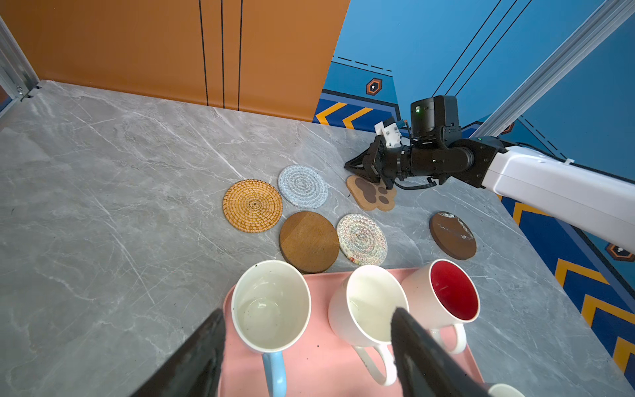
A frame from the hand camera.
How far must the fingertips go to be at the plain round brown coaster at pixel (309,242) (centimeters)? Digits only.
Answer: 29.6
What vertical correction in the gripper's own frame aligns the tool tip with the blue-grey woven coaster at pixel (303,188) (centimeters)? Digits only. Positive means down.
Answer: +10.8
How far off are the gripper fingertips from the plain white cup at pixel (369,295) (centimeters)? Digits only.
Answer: 25.6
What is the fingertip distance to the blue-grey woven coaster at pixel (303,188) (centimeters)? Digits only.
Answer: 37.4
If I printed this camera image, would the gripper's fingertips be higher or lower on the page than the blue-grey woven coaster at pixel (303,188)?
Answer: lower
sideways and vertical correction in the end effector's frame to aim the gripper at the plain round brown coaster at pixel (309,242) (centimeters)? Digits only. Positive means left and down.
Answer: (-0.4, +15.5)
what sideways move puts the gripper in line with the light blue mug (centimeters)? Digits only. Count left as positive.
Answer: +4.9
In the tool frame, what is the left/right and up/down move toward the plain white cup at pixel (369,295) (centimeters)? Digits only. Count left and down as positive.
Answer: (-8.8, +17.6)
